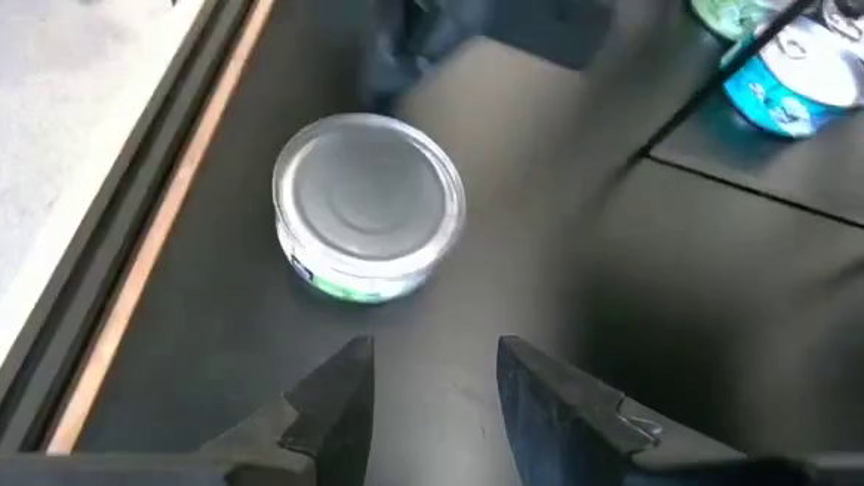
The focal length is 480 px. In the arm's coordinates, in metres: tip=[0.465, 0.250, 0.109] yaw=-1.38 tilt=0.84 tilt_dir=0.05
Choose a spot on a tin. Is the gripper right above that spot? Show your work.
Tin: pixel (368, 184)
Going straight down, the gripper lands at: (381, 430)
Gap right in the picture ≈ -0.012 m
Gap up in the picture ≈ 0.094 m
Picture right, in the arm's axes = (cos(yaw), sin(yaw)) = (cos(-1.38), sin(-1.38)) = (0.190, -0.982)
Picture up, in the arm's axes = (-sin(yaw), cos(yaw)) = (0.982, 0.190)
Move = gap right · picture right + gap up · picture up = -0.012 · (0.190, -0.982) + 0.094 · (0.982, 0.190) = (0.090, 0.030) m
New position = tip + move = (0.465, 0.250) + (0.090, 0.030) = (0.555, 0.280) m
Distance to move = √(0.090² + 0.030²) = 0.095 m
Lined up (within 0.02 m)? 0.095 ≥ 0.02, so no
